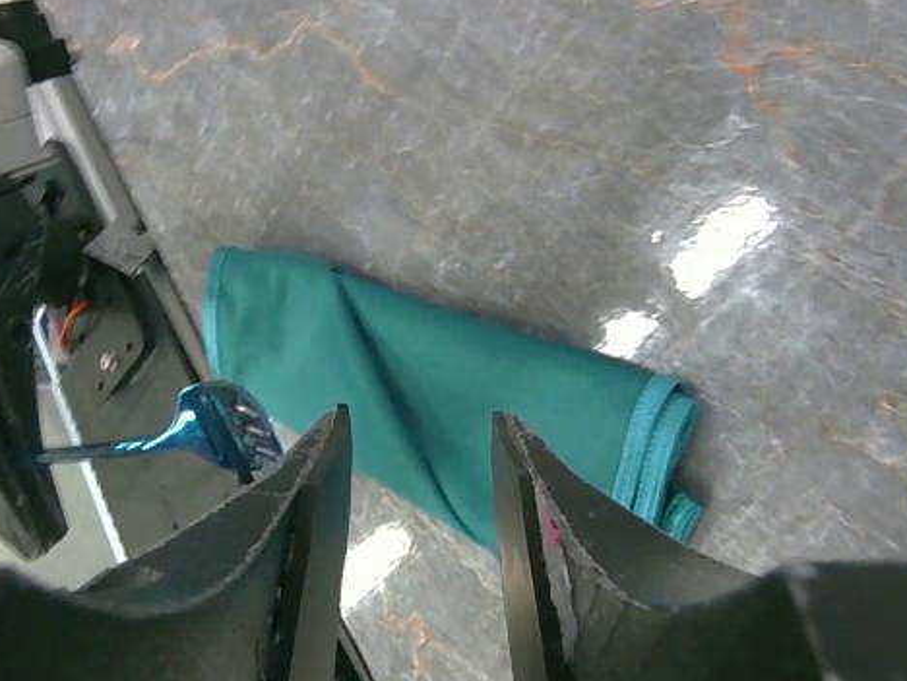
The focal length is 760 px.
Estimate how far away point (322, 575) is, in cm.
11.3
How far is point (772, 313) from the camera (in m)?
0.265
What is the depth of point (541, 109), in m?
0.322
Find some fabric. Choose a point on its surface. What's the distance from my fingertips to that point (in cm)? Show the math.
Where the fingertips would meet: pixel (420, 434), depth ≈ 14.9 cm
Fabric: pixel (314, 336), depth ≈ 36.7 cm
Forward = object depth - fingertip depth = 36.7 - 14.9 = 21.8 cm
Right of the fingertips ≈ -5.4 cm
Down from the fingertips ≈ -1.7 cm
Straight-line distance = √(forward² + right² + down²) = √(21.8² + (-5.4)² + (-1.7)²) = 22.5 cm
